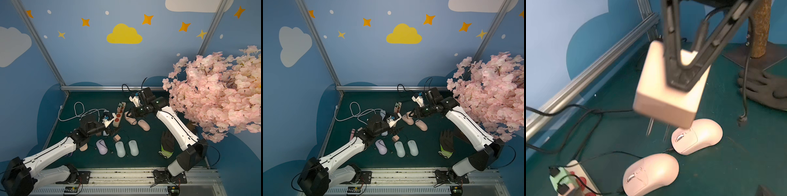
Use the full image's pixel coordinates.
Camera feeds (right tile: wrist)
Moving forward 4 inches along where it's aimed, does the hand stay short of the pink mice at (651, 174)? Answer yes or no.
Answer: Yes.
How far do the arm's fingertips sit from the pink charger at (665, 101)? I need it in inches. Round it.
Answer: 2 inches.
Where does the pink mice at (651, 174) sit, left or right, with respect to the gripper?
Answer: Left.
